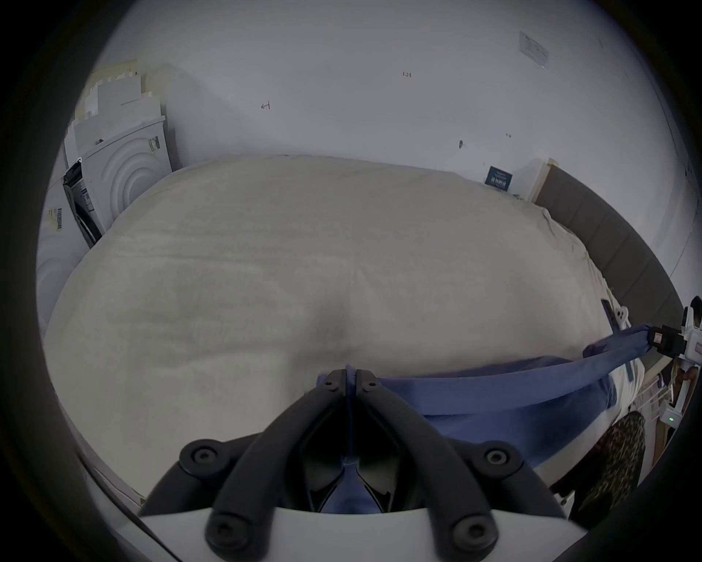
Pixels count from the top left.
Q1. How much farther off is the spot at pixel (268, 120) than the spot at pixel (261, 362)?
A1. 0.543 m more distance.

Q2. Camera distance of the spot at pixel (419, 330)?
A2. Close to 0.272 m.

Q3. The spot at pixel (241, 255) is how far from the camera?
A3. I'd say 0.333 m.

